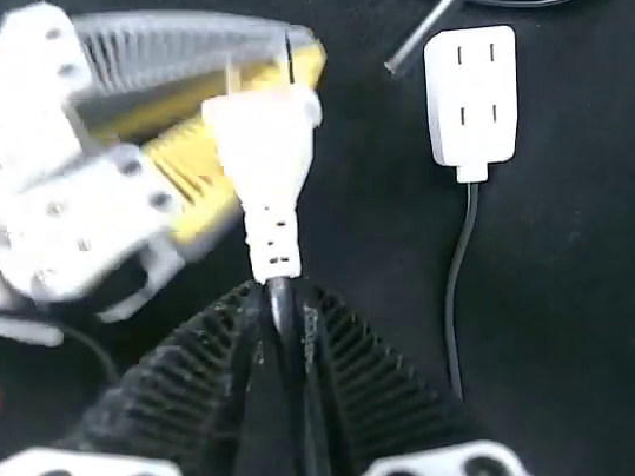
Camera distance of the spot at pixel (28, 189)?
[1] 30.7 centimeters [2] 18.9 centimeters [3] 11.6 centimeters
3
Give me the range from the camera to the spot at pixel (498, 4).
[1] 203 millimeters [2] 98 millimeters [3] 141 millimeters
1
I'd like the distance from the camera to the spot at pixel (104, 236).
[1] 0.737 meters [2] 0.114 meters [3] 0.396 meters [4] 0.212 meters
2
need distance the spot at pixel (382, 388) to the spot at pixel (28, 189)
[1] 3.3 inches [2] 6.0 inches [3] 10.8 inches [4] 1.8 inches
1
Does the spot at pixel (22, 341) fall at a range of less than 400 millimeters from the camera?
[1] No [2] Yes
2
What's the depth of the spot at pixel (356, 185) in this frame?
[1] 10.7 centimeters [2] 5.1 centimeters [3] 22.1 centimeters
3
